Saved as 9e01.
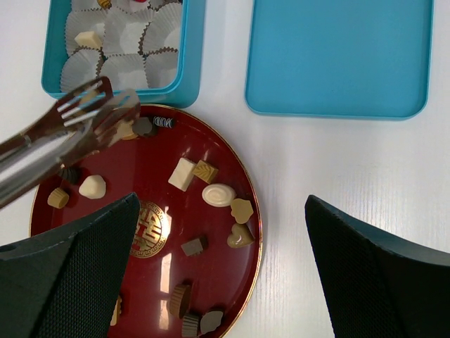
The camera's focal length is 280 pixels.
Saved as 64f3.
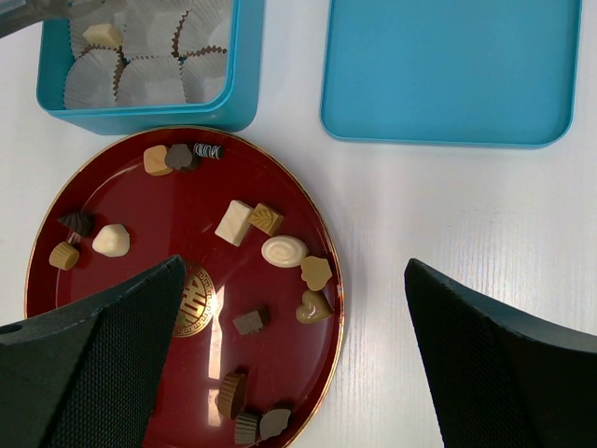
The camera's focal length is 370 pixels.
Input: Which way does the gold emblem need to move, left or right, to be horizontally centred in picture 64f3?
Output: Right.
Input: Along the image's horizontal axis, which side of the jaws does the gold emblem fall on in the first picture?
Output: Left.
